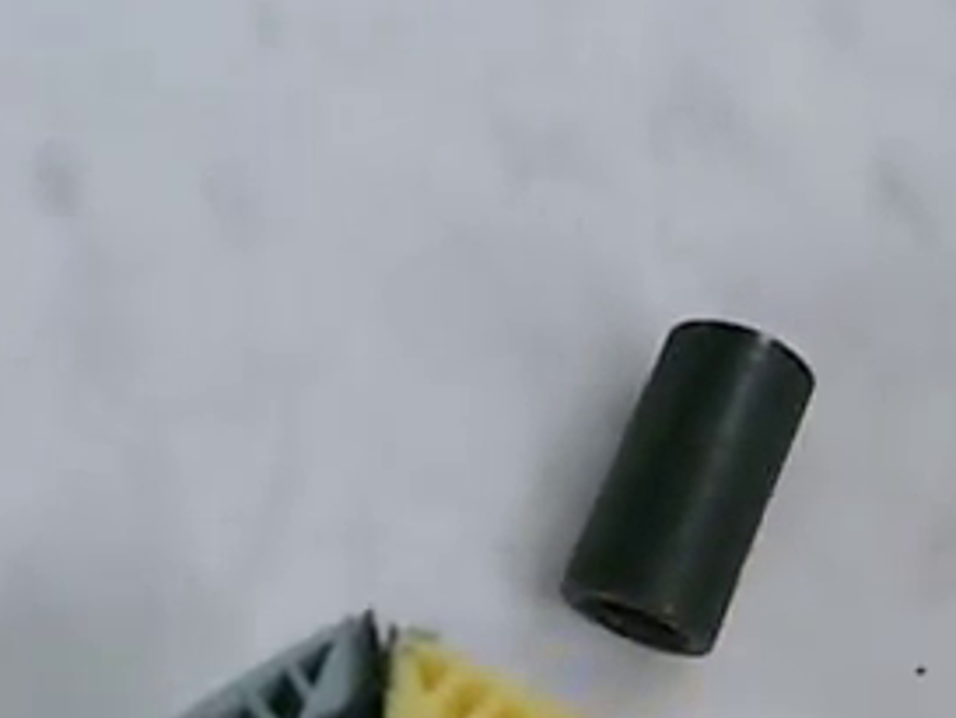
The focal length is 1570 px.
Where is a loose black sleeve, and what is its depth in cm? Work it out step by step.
Position in the image: (691, 485)
Opposite edges: (627, 640), (749, 326)
Apparent span = sqrt((749 - 627)^2 + (640 - 326)^2) = 337 px
True span: about 3.5 cm
Distance = focal length * true span / apparent span = 1570 * 3.5 / 337 = 16.3 cm
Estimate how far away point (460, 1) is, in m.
0.199
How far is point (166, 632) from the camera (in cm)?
17.1
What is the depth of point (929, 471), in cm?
17.5
